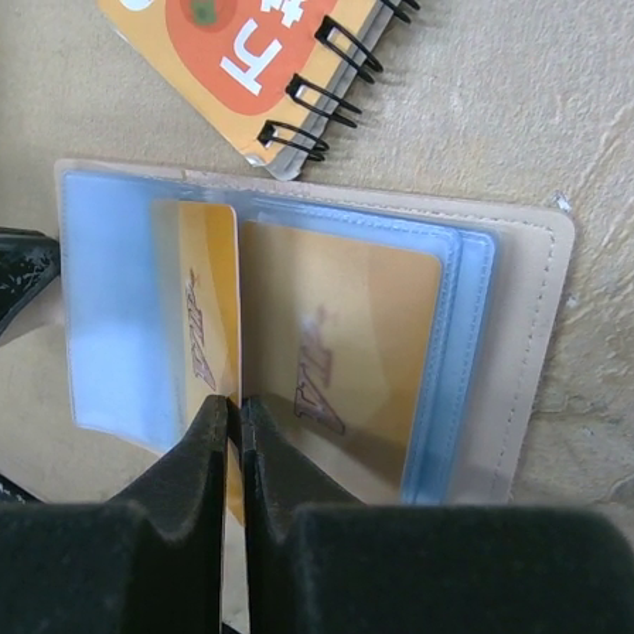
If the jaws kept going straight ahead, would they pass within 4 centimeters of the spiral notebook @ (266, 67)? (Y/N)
N
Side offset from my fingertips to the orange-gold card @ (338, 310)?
2.5 centimeters to the right
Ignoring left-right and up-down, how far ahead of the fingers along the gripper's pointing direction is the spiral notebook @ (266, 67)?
approximately 4.6 centimeters
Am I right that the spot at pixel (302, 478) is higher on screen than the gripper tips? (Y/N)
N
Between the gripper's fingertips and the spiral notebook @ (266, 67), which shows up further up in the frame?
the spiral notebook @ (266, 67)
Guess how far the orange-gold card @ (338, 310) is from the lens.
approximately 13.5 centimeters
